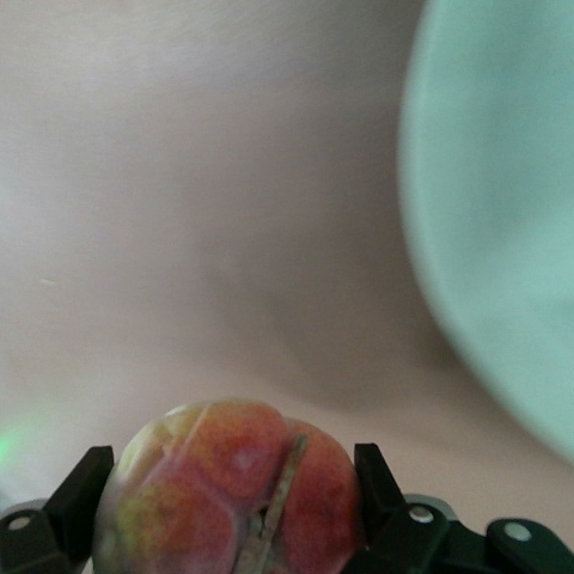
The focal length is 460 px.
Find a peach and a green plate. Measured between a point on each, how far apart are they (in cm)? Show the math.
Peach: at (194, 481), depth ≈ 11.4 cm
Green plate: at (523, 130), depth ≈ 12.4 cm
Offset across the image ≈ 12.6 cm
Depth offset = 12.4 − 11.4 = 1.0 cm
Distance = √(offset across the image² + depth offset²) = √(12.6² + 1.0²) = 12.6 cm
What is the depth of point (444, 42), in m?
0.11
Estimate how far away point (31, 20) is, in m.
0.21
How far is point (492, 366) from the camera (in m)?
0.15
